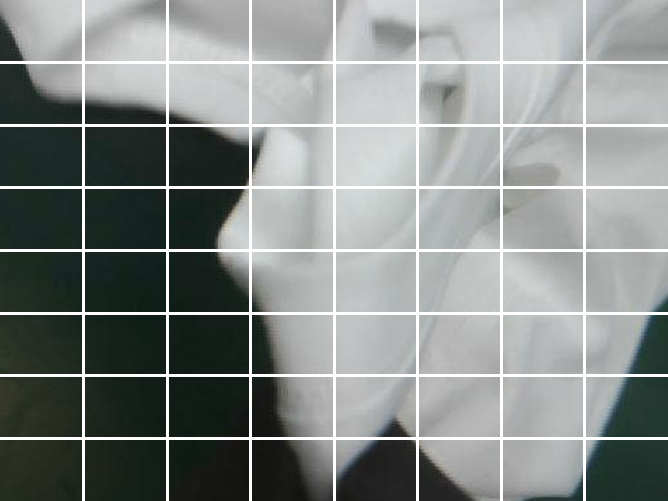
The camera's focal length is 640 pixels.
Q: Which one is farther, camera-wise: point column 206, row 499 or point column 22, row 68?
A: point column 22, row 68
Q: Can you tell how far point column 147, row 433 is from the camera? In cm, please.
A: 22.2
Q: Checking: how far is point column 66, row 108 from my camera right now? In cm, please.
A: 19.9
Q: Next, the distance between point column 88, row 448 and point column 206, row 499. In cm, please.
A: 16.7
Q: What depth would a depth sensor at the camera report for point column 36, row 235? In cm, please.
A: 20.3
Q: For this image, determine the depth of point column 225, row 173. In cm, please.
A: 21.0
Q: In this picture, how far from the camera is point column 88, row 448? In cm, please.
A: 21.9
